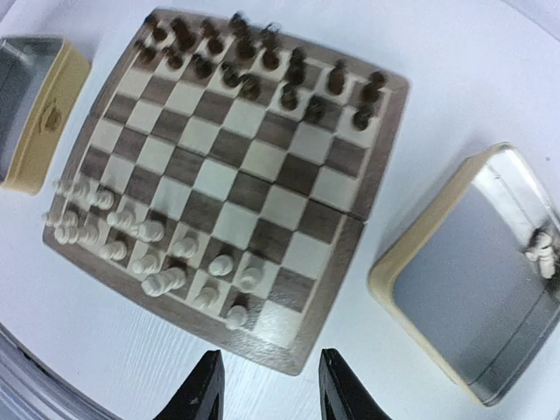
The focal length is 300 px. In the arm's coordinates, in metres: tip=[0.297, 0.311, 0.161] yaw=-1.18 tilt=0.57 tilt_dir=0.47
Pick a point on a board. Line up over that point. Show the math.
Board: pixel (273, 190)
Spot straight below the gripper: (282, 294)
Error right in the picture: about -0.005 m
Error up in the picture: about 0.084 m
Picture right, in the arm's axes = (cos(yaw), sin(yaw)) = (cos(-1.18), sin(-1.18)) = (0.381, -0.925)
Picture up, in the arm's axes = (-sin(yaw), cos(yaw)) = (0.925, 0.381)
Move = error right * picture right + error up * picture up = -0.005 * (0.381, -0.925) + 0.084 * (0.925, 0.381) = (0.076, 0.037) m
Target = tip + move = (0.297, 0.311) + (0.076, 0.037) = (0.373, 0.348) m
Distance to move = sqrt(0.076^2 + 0.037^2) = 0.085 m
Lined up before moving (within 0.02 m)? 0.085 >= 0.02, so no
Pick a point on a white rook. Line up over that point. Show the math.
White rook: pixel (158, 283)
Spot straight below the gripper: (282, 294)
Error right in the picture: about -0.095 m
Error up in the picture: about 0.010 m
Picture right, in the arm's axes = (cos(yaw), sin(yaw)) = (cos(-1.18), sin(-1.18)) = (0.381, -0.925)
Picture up, in the arm's axes = (-sin(yaw), cos(yaw)) = (0.925, 0.381)
Move = error right * picture right + error up * picture up = -0.095 * (0.381, -0.925) + 0.010 * (0.925, 0.381) = (-0.027, 0.092) m
Target = tip + move = (0.297, 0.311) + (-0.027, 0.092) = (0.270, 0.403) m
Distance to move = sqrt((-0.027)^2 + 0.092^2) = 0.096 m
Lined up before moving (within 0.02 m)? 0.096 >= 0.02, so no
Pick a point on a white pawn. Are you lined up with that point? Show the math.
White pawn: pixel (114, 251)
Spot straight below the gripper: (282, 294)
Error right in the picture: about -0.149 m
Error up in the picture: about 0.034 m
Picture right, in the arm's axes = (cos(yaw), sin(yaw)) = (cos(-1.18), sin(-1.18)) = (0.381, -0.925)
Picture up, in the arm's axes = (-sin(yaw), cos(yaw)) = (0.925, 0.381)
Move = error right * picture right + error up * picture up = -0.149 * (0.381, -0.925) + 0.034 * (0.925, 0.381) = (-0.025, 0.151) m
Target = tip + move = (0.297, 0.311) + (-0.025, 0.151) = (0.272, 0.462) m
Distance to move = sqrt((-0.025)^2 + 0.151^2) = 0.153 m
Lined up (within 0.02 m)? 0.153 >= 0.02, so no
